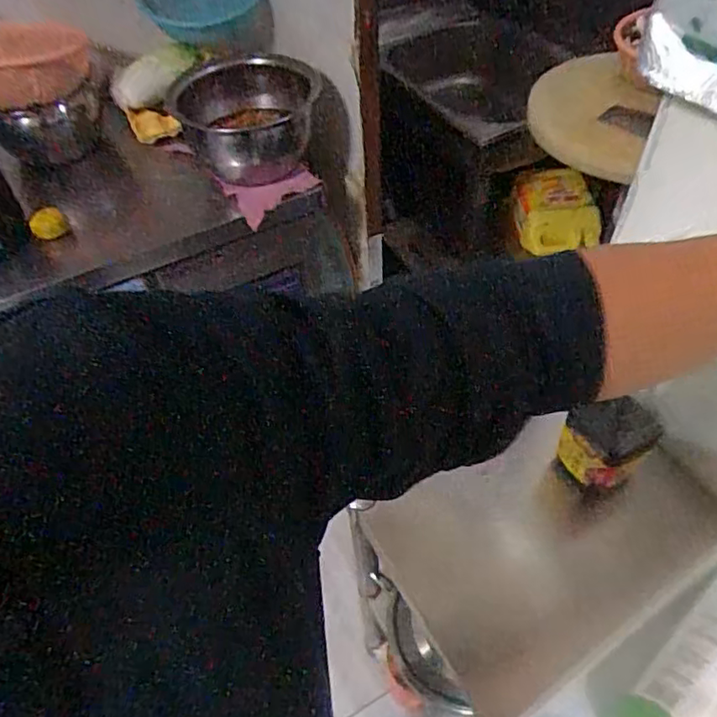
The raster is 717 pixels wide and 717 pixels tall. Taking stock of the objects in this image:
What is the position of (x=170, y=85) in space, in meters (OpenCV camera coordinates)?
(-0.323, -0.468, 1.028)

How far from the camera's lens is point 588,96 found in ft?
3.446

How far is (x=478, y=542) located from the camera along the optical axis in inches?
39.64

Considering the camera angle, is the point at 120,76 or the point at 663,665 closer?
the point at 663,665

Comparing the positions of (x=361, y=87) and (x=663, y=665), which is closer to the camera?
(x=663, y=665)

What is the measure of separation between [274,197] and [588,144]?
58.6cm

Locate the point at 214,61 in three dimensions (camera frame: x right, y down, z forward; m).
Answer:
(-0.242, -0.500, 1.009)

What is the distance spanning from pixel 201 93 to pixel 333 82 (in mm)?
229

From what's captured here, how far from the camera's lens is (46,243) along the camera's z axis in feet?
2.963

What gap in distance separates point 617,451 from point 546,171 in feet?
3.098

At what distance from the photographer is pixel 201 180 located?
3.457 feet

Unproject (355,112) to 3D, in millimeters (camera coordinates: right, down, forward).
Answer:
(-5, -444, 1081)

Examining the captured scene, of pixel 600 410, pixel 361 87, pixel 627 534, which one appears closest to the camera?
pixel 600 410

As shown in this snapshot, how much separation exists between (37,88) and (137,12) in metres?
0.251

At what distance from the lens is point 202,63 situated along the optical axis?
3.359ft

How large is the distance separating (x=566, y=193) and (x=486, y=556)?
0.907 meters

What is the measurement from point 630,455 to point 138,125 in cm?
94.7

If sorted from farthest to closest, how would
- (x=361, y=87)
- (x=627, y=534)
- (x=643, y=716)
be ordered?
(x=361, y=87) → (x=627, y=534) → (x=643, y=716)

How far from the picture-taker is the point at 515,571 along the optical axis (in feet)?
3.247

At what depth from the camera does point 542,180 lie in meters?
1.443

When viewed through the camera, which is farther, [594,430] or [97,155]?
[97,155]

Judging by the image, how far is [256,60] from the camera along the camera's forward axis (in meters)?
1.011

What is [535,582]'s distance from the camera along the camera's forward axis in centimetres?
97.7
